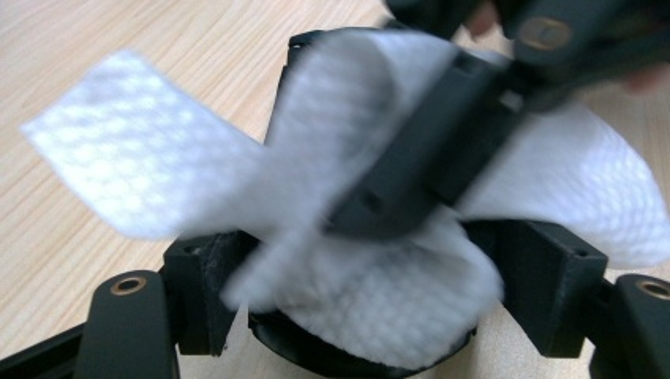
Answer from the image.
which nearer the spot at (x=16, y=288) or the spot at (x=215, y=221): the spot at (x=215, y=221)
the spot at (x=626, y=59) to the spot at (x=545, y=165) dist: 23 mm
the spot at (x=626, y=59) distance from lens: 54 mm
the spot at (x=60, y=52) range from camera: 233 mm
